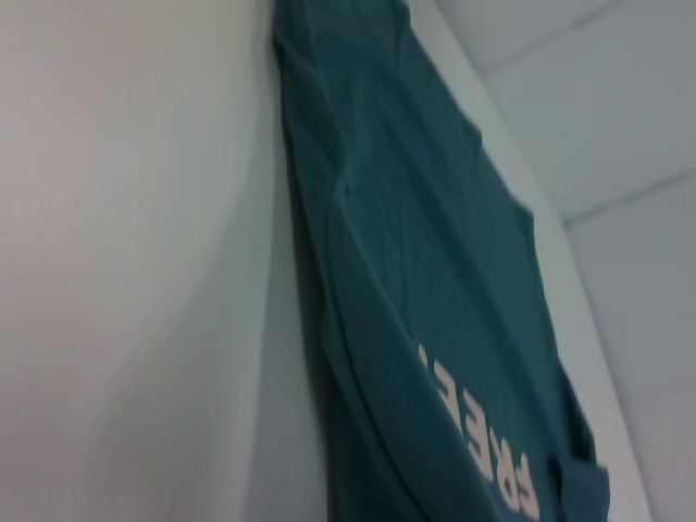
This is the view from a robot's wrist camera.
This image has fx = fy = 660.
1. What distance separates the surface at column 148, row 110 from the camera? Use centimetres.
25.2 centimetres from the camera.
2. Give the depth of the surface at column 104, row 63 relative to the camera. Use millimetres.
Maybe 240 millimetres.
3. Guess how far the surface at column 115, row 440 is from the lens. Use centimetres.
Maybe 18.2 centimetres.
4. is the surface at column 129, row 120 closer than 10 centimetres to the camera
No.
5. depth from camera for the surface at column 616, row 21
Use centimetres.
Estimated at 96.3 centimetres.
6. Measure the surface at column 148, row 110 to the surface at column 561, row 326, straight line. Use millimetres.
Straight line: 697 millimetres.
